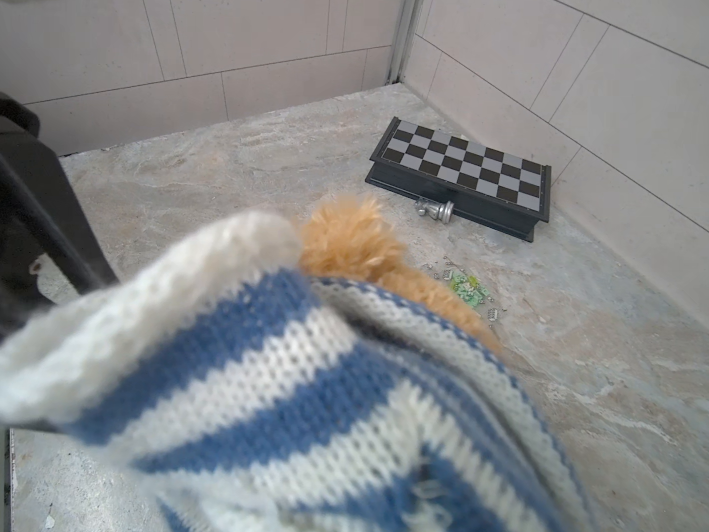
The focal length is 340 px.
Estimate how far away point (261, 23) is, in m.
0.573
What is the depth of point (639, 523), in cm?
28.8
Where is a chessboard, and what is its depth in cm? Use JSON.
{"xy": [433, 165], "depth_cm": 48.8}
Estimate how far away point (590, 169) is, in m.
0.485
